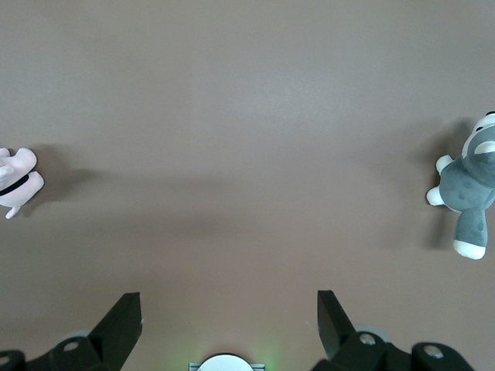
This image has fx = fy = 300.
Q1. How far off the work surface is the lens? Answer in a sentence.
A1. The camera is at 63.9 cm.

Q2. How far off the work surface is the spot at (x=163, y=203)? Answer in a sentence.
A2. It's 0.0 cm up.

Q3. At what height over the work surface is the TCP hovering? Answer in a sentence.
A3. I'd estimate 48.9 cm.

